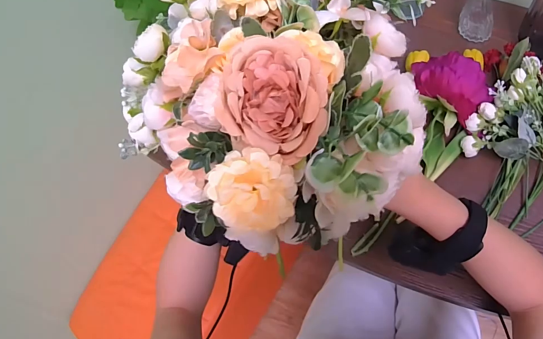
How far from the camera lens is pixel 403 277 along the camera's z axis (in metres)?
0.393

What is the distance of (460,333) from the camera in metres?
0.485

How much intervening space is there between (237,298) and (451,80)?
761mm

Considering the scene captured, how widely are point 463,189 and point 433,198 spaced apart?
19.7 centimetres

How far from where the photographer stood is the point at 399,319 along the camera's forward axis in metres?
0.580

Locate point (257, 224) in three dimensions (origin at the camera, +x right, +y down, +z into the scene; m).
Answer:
(-0.007, 0.027, 0.164)

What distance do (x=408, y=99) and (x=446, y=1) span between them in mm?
587

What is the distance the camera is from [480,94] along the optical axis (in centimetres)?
39.9

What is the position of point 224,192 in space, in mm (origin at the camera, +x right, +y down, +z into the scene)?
(-22, 11, 161)

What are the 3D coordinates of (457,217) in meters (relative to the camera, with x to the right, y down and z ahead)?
(0.149, 0.046, 0.253)

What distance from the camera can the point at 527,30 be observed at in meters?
0.453

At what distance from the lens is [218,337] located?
90.6cm

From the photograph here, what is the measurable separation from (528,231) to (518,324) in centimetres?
15.2

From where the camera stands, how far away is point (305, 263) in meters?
1.158

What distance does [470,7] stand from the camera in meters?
0.473

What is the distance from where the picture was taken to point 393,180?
8.58 inches
